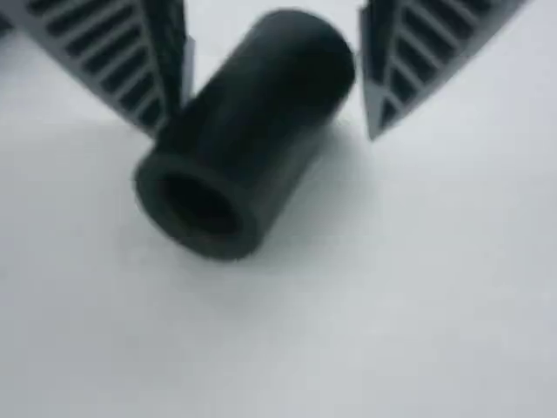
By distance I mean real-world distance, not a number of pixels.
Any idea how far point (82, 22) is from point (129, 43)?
0.3in
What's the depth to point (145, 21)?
2.6in
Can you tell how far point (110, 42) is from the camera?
2.7in
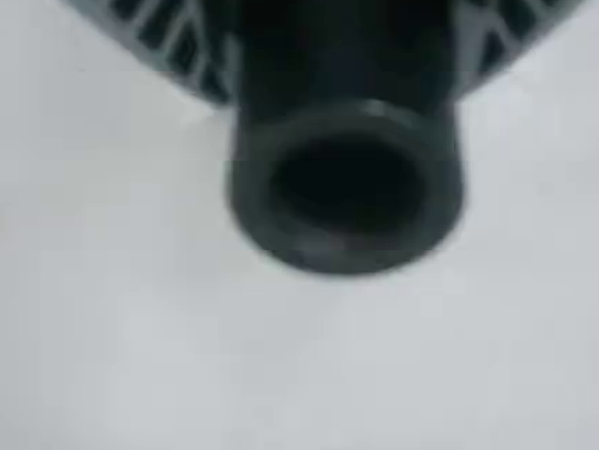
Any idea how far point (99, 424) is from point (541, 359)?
7.8in
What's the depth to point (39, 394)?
11.1in
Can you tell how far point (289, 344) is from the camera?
11.1in
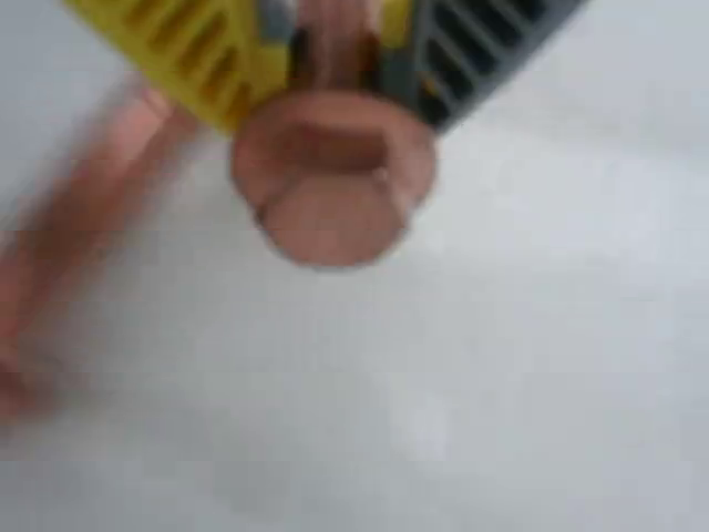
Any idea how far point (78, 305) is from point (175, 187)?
2.2in
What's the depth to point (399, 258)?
6.4in
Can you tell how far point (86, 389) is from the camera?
7.3in
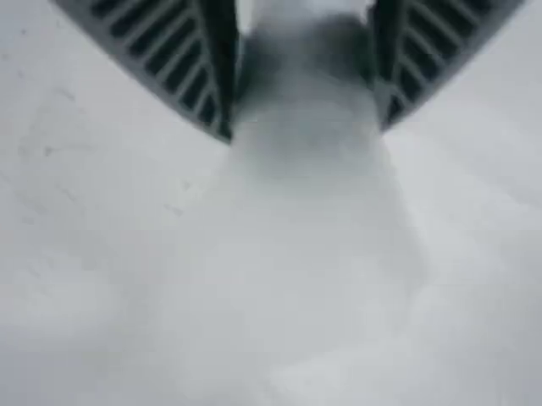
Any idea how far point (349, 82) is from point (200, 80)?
1.8in
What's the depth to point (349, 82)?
4.8in
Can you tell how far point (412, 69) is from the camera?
4.0in
